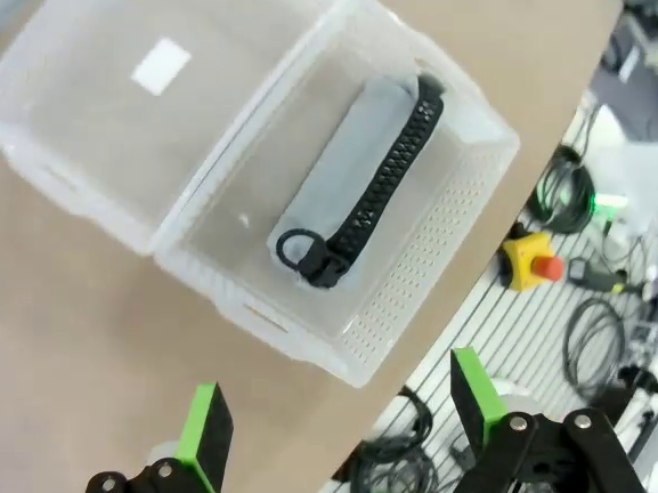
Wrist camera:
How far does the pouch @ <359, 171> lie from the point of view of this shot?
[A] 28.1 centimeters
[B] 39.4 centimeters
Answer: [B]
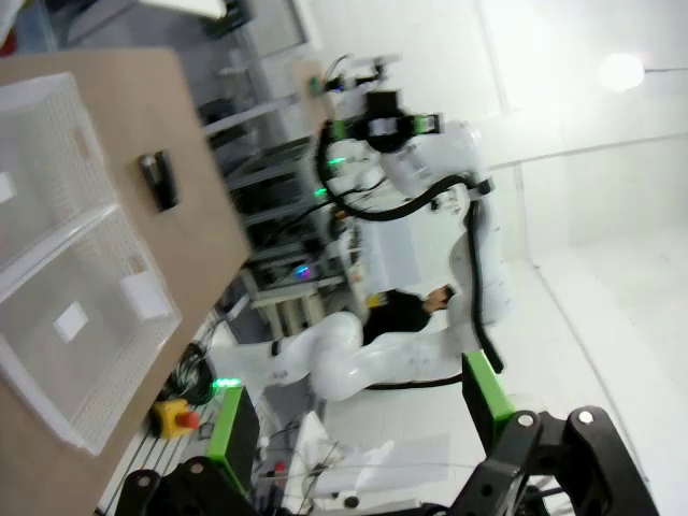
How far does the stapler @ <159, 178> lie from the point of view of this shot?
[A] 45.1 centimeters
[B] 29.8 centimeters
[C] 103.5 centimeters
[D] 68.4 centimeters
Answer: [D]
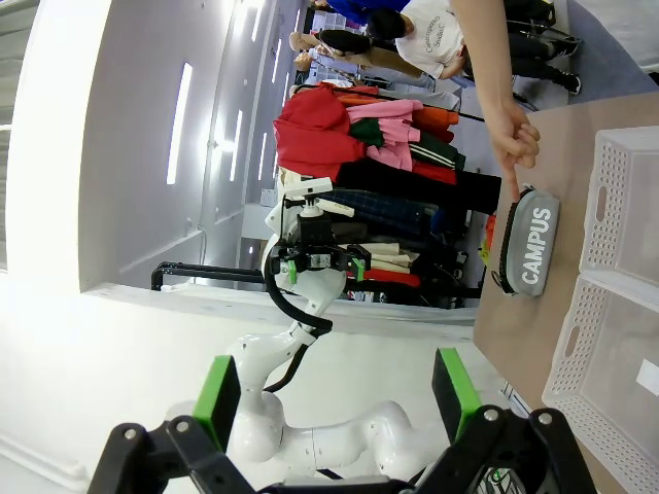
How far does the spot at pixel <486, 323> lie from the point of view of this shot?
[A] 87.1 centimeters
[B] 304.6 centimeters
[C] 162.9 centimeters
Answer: [A]
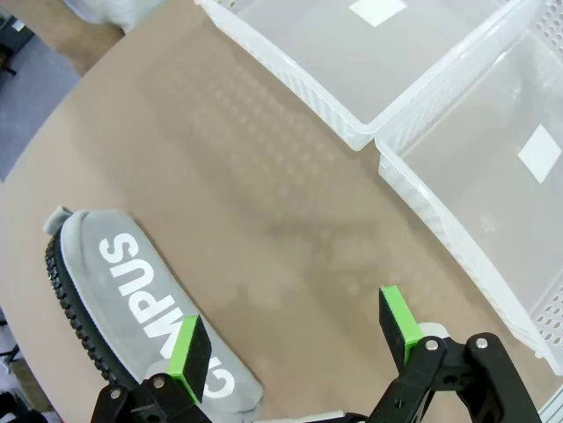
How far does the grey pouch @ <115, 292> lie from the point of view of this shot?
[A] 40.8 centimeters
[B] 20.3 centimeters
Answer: [B]
